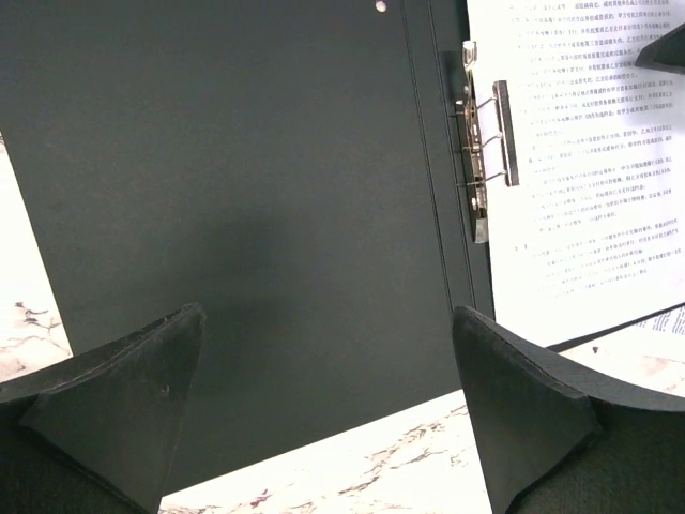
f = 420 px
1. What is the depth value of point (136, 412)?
101 millimetres
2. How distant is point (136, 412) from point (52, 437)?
29 millimetres
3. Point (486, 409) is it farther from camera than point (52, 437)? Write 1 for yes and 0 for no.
1
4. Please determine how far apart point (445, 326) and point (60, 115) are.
266 millimetres
